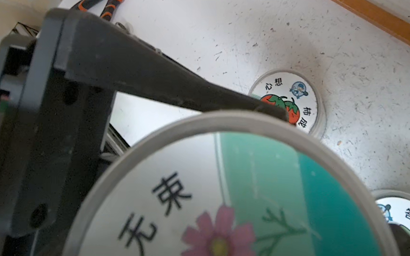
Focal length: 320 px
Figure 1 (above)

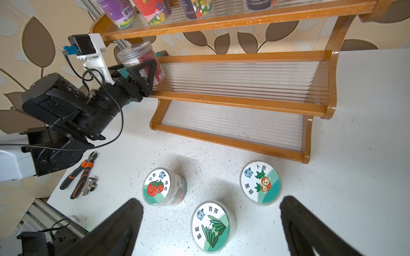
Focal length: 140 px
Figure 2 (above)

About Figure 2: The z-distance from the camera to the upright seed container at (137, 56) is 340 mm.
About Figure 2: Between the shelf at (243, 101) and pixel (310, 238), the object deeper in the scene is the shelf at (243, 101).
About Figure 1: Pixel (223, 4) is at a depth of 479 mm.
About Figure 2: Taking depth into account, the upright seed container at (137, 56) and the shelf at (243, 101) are 267 mm apart.
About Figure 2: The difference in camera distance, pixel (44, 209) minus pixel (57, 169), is 262 mm.
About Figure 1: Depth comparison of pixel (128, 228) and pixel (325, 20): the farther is pixel (325, 20).
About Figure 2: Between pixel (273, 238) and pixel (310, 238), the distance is 316 mm.
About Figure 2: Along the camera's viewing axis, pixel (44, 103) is 224 mm out.
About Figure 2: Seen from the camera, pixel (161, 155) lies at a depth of 488 mm.
